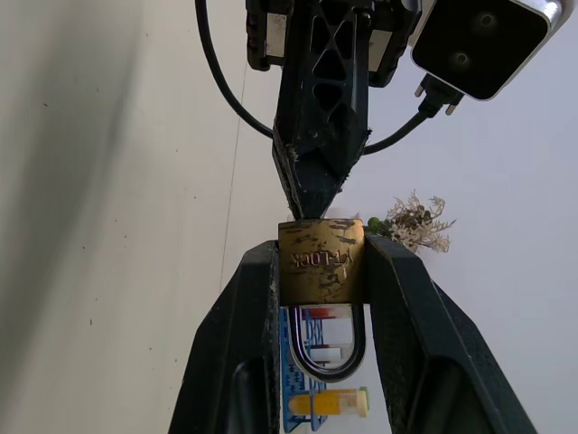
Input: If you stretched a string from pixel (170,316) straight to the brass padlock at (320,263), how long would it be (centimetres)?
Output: Best guess: 22.2 centimetres.
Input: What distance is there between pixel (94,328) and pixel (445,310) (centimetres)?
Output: Around 20.1 centimetres, point to point.
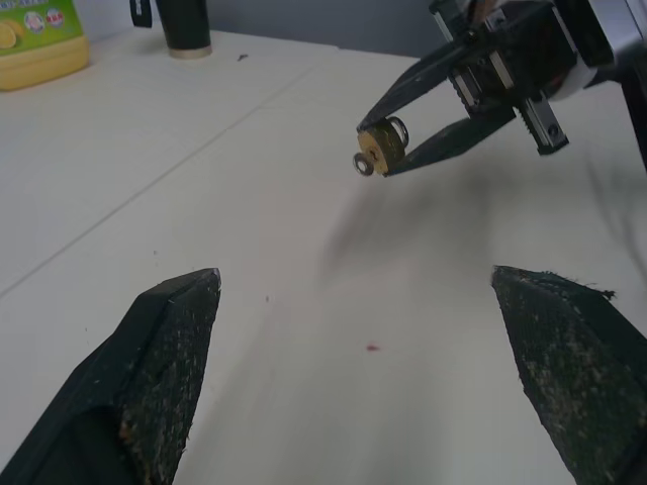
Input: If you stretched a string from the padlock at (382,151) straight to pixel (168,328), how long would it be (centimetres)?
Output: Best guess: 15.4 centimetres.
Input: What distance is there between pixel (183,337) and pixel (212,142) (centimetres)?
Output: Around 34.5 centimetres, point to point.
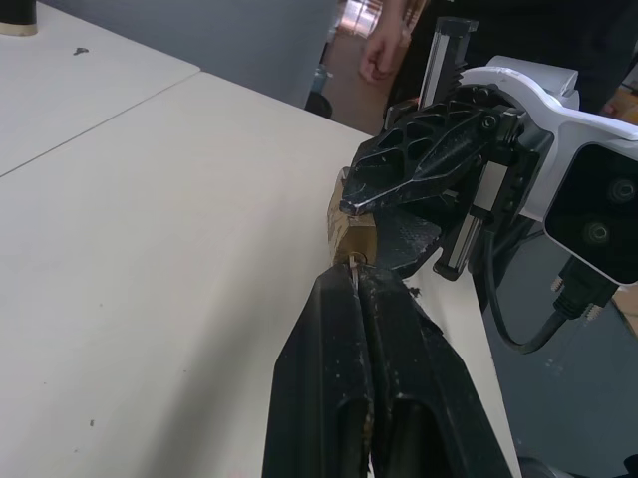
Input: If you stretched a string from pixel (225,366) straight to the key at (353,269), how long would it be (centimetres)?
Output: Best guess: 15.8 centimetres.
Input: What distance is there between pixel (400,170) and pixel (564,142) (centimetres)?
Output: Around 7.5 centimetres, point to point.
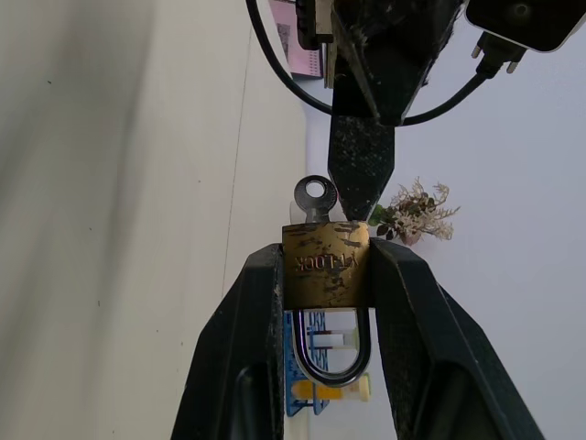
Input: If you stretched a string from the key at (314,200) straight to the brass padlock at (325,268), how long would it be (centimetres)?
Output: Best guess: 2.4 centimetres.
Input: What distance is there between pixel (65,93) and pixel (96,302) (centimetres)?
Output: Around 11.6 centimetres, point to point.
